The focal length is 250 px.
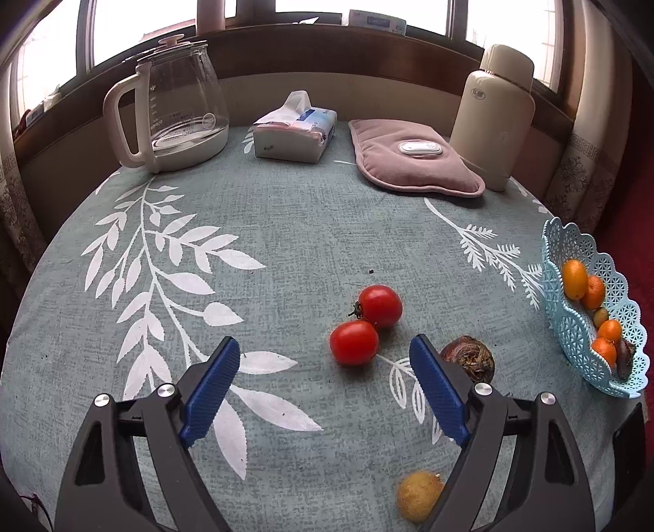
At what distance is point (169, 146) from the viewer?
0.914 feet

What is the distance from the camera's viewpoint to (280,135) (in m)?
0.288

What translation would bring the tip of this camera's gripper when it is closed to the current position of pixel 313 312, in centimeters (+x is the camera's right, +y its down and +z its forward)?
(-0.7, -0.7, 3.6)

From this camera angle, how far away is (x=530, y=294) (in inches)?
7.30

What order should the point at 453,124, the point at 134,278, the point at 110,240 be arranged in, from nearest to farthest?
the point at 134,278 → the point at 110,240 → the point at 453,124

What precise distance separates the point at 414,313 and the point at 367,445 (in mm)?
96

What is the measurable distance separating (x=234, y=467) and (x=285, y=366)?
0.069 meters

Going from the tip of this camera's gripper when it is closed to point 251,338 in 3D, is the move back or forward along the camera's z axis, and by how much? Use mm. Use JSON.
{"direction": "forward", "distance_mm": 20}

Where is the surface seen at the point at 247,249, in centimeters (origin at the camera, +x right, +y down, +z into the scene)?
(-6.3, -1.7, 20.0)

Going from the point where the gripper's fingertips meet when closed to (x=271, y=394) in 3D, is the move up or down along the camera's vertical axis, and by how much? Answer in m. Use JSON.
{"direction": "down", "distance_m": 0.035}

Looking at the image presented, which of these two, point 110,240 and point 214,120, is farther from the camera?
point 214,120

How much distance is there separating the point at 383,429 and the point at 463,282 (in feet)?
0.447

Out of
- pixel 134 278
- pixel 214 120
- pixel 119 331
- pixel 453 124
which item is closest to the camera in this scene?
pixel 119 331

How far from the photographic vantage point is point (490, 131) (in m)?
0.271

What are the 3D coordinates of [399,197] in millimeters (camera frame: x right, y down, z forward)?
(83, -81, 261)

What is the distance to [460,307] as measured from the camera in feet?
0.569

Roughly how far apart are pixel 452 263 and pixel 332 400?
0.506ft

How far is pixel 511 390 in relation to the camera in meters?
0.127

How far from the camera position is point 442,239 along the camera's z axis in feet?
0.736

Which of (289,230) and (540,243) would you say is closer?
(289,230)

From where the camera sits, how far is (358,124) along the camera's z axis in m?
0.379

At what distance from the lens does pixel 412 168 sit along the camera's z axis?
0.879ft

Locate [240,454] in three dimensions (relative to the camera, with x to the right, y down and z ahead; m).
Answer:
(-0.045, 0.097, 0.102)

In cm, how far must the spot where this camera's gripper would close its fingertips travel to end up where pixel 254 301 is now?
6.3

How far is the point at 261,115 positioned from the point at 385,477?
586 mm

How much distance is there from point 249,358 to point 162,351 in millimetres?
62

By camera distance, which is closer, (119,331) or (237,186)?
(119,331)
